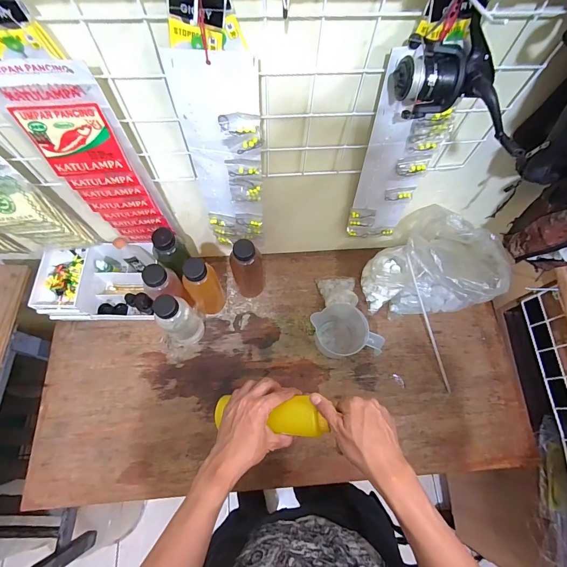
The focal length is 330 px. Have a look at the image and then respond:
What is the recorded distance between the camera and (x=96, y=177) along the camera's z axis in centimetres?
46.5

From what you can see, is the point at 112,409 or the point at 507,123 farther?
the point at 112,409

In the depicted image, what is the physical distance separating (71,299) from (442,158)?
727mm

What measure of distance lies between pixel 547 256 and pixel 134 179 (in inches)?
26.54

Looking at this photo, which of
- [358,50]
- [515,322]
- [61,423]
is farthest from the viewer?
[515,322]

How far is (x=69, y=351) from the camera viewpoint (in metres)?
0.708

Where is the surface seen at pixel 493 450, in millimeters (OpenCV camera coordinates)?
(418, 333, 656)

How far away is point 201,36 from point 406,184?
37.9cm

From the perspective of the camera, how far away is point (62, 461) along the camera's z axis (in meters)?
0.633

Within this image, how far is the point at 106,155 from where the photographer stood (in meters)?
0.433

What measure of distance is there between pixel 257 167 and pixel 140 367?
0.491m

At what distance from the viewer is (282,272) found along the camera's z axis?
78.5 centimetres

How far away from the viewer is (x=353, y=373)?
70.7 cm

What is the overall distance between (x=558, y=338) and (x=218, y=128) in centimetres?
76.6

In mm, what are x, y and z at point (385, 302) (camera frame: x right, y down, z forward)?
(229, 43, 741)

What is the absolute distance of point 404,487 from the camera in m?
0.382

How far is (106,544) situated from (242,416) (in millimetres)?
1084

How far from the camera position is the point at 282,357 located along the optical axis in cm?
72.0

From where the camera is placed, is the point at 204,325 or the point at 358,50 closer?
the point at 358,50

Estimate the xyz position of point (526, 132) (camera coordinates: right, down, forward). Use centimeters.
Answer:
(35.0, -21.7, 47.4)

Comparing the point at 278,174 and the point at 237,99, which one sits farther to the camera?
the point at 278,174

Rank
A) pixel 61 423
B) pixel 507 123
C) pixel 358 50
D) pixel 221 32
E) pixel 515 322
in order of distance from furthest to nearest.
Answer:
1. pixel 515 322
2. pixel 61 423
3. pixel 507 123
4. pixel 358 50
5. pixel 221 32

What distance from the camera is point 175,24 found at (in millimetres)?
315
